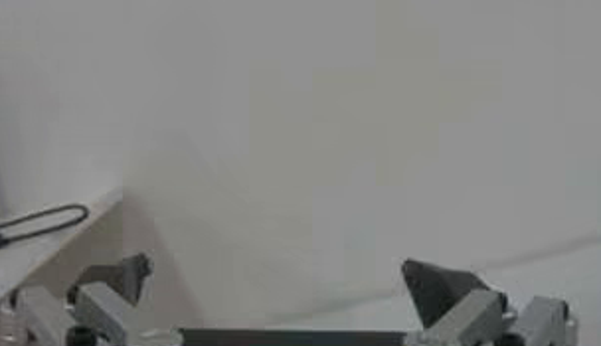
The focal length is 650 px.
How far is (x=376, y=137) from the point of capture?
712mm

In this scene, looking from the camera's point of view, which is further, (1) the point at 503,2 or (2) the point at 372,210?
(2) the point at 372,210

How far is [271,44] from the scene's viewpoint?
702 mm

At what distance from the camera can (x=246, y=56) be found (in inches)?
27.86

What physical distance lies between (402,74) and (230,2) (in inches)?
7.92

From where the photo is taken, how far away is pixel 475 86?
68.8 cm

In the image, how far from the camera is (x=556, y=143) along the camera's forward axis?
692 mm

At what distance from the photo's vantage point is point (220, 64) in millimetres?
713

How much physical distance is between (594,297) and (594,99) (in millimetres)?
199

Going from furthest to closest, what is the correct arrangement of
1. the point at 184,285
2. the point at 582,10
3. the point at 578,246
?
the point at 184,285 > the point at 578,246 > the point at 582,10

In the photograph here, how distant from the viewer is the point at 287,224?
744mm

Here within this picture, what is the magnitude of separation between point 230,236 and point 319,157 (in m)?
0.139

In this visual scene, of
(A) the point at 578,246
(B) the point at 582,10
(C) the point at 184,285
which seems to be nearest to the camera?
(B) the point at 582,10

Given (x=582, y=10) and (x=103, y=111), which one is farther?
(x=103, y=111)

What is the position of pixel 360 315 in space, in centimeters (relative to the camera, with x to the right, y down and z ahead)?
(6.3, 15.1, 72.2)

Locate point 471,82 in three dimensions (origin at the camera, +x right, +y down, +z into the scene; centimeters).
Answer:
(17.7, -9.6, 68.8)

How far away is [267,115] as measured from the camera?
72.0 centimetres

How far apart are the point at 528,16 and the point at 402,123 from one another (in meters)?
0.167

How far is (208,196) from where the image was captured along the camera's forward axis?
74.8 centimetres

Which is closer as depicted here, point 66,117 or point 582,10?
point 582,10

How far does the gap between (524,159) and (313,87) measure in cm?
23.3

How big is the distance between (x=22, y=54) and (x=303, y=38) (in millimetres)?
334

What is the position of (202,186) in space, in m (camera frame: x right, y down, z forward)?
(-0.113, 0.015, 0.746)
